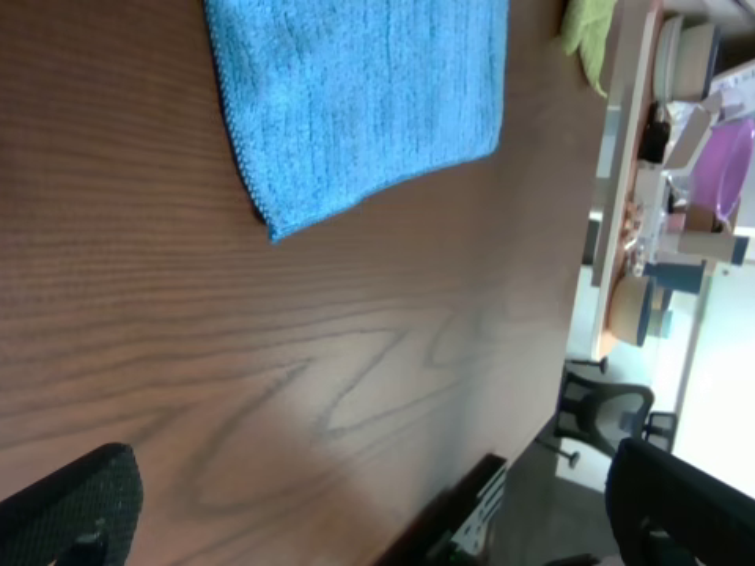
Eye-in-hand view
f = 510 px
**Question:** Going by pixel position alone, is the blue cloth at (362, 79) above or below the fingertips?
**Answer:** above

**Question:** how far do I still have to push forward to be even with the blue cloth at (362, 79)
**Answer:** 22.1 cm

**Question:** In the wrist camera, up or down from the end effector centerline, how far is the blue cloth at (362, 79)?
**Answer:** up by 5.1 cm

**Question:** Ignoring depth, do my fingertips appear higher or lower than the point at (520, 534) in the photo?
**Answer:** higher

